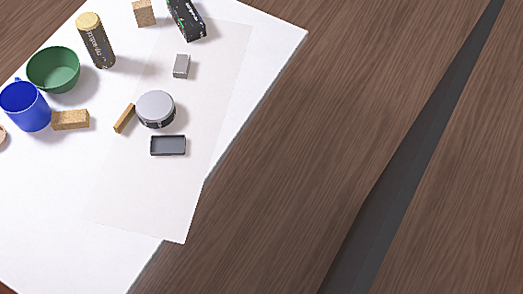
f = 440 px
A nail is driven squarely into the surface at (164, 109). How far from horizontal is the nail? approx. 89°
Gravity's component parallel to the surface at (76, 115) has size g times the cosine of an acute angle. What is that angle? approx. 90°
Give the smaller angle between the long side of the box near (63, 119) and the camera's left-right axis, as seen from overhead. approx. 8°
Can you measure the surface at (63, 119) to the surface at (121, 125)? approx. 12.5 cm
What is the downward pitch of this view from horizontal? approx. 61°
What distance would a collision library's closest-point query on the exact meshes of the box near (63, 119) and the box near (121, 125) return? approx. 6.2 cm
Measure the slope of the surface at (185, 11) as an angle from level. approx. 0°
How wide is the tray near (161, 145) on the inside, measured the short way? approx. 4.1 cm
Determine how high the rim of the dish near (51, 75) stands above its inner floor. approx. 4.8 cm
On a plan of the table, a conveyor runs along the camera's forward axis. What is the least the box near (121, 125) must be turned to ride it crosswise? approx. 64°
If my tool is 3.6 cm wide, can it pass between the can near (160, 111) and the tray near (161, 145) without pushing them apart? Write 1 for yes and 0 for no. 0
